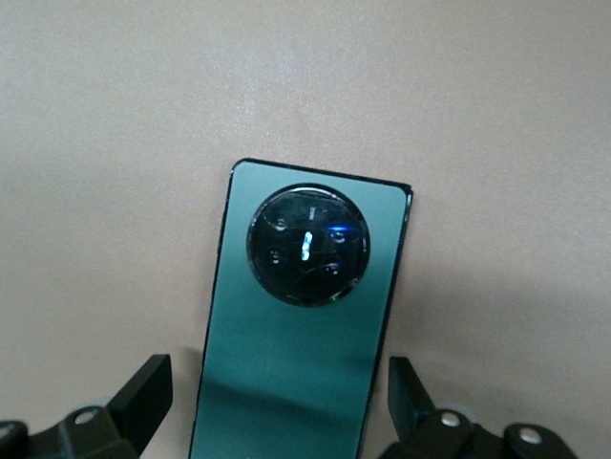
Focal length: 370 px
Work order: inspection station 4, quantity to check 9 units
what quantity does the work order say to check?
The work order says 9 units.

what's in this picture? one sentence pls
A teal-green phone lies back-up on a plain beige surface, with black gripper jaws at the bottom corners of the frame.

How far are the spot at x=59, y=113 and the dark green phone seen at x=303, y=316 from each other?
About 14 centimeters

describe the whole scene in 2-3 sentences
A teal phone with black edges and a big round black camera module rests on a plain beige surface, tilted slightly and cut off by the bottom of the frame. Two black gripper fingers with visible screws come in from the lower left and lower right. Nothing else is on the surface.

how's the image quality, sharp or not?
It's a bit soft and grainy, but the main shapes are clear.

